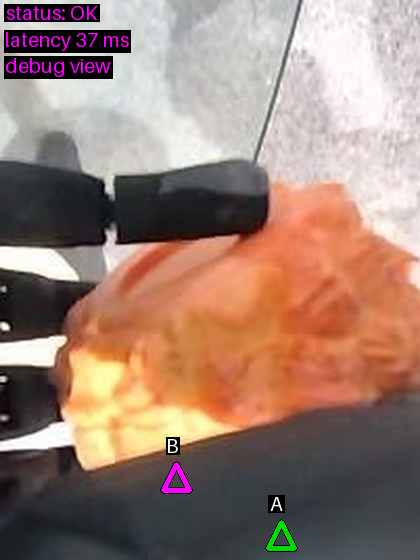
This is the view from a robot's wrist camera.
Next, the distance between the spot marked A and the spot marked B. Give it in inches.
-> 0.4 inches
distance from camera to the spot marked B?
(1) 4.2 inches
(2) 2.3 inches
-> 2
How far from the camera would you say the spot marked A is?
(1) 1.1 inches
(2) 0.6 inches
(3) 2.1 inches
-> 3
